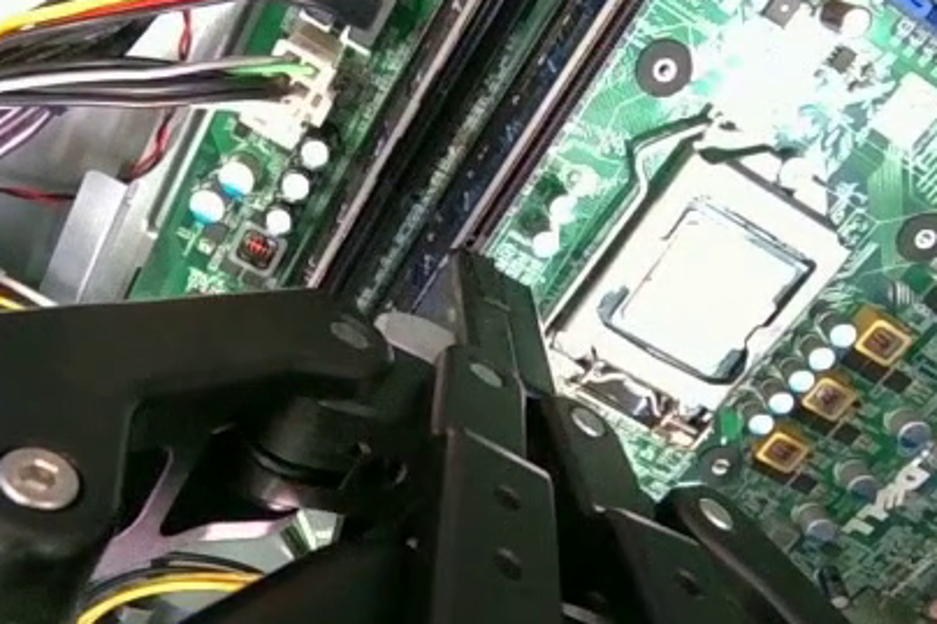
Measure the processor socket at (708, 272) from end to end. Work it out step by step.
True size ≈ 5.5 cm
Endpoints: (628, 375), (776, 188)
Size in the image = √((776 − 628)² + (375 − 188)²) = 238 px
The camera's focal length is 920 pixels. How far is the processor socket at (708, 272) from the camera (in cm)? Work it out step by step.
Depth = focal length × true size / size in the image = 920 × 5.5 / 238 = 21.3 cm
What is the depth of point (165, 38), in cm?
20.6
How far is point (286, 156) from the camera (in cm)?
20.7
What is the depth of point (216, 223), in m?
0.22
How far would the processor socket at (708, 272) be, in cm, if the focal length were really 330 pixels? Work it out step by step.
Depth = focal length × true size / size in the image = 330 × 5.5 / 238 = 7.6 cm
